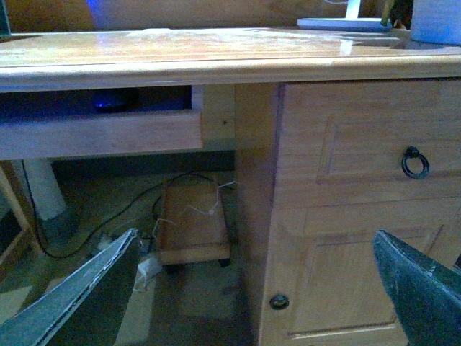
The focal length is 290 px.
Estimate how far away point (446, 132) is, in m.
0.39
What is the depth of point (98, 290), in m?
0.07
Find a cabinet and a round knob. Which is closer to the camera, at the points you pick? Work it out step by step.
Cabinet: pixel (346, 216), depth ≈ 47.1 cm
Round knob: pixel (279, 300), depth ≈ 58.9 cm
Depths: 47.1 < 58.9
Closer to the camera: cabinet
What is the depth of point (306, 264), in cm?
53.3
